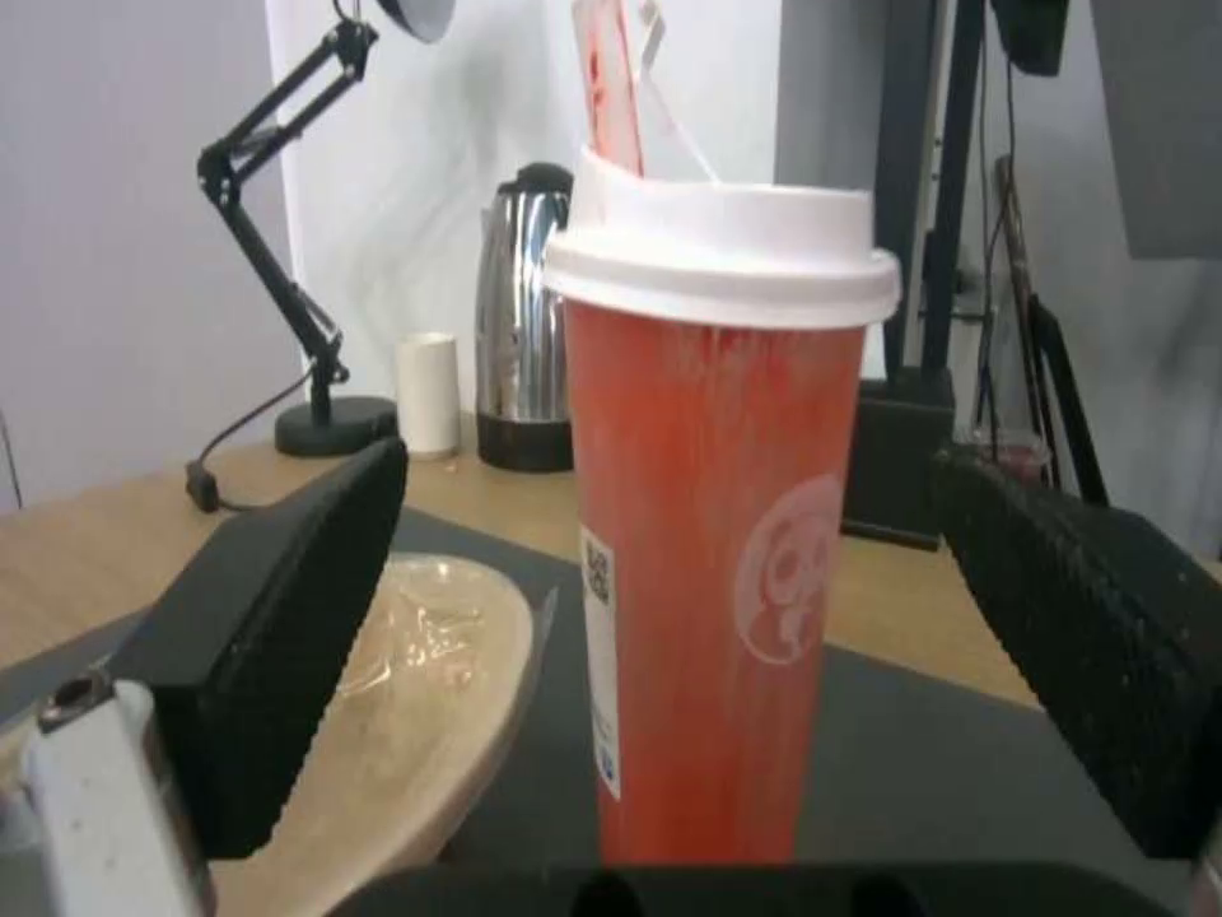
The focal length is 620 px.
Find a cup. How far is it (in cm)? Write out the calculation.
Location: (427, 358)
Edges: (398, 397), (457, 394)
Apparent size = √((457 - 398)² + (397 - 394)²) = 59 px
Real size ≈ 6.5 cm
Distance from the camera = focal length · real size / apparent size = 620 · 6.5 / 59 = 68.3 cm
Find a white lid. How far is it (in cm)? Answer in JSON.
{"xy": [736, 256], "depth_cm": 12.9}
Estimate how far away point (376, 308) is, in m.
0.98
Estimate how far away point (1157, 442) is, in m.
2.26
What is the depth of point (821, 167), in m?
0.68
